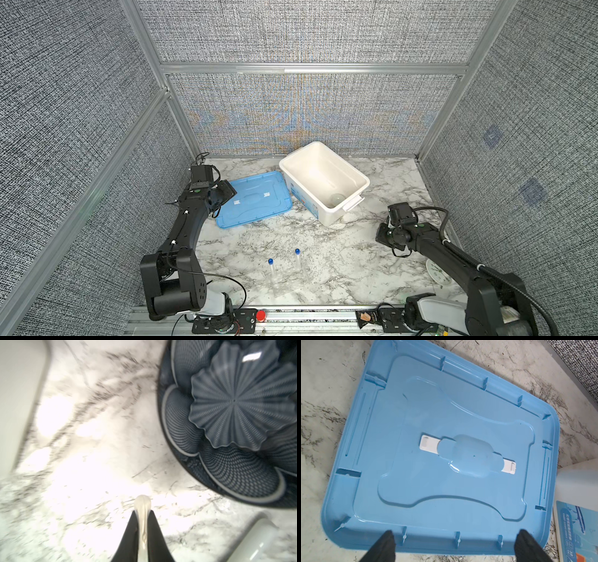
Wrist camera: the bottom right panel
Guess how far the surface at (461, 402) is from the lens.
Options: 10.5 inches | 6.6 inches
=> 10.5 inches
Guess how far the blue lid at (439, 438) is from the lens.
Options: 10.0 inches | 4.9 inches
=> 10.0 inches
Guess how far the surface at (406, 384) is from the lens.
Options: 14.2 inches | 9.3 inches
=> 9.3 inches
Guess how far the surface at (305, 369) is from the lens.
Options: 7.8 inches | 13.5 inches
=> 7.8 inches
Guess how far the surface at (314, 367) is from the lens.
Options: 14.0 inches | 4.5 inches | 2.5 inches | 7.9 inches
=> 7.9 inches
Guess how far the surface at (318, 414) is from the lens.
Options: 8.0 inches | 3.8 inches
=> 8.0 inches
